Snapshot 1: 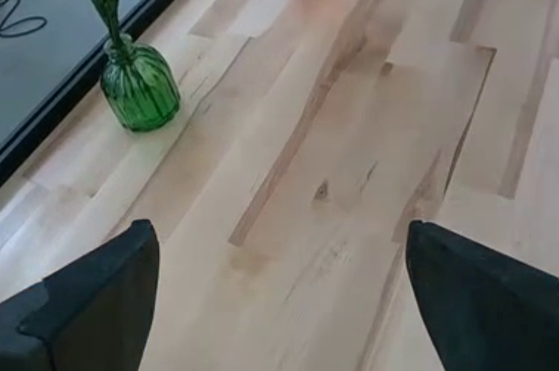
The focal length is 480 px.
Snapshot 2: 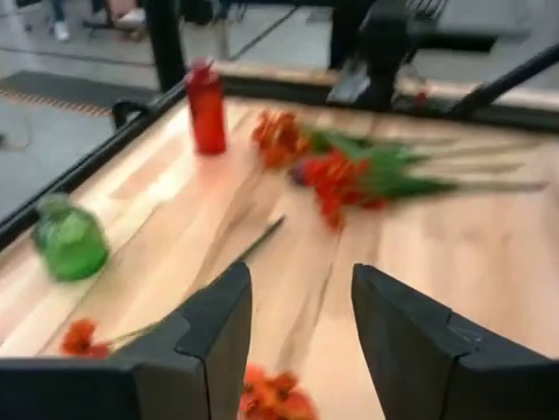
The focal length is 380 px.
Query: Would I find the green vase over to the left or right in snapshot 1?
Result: left
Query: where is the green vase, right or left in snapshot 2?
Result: left
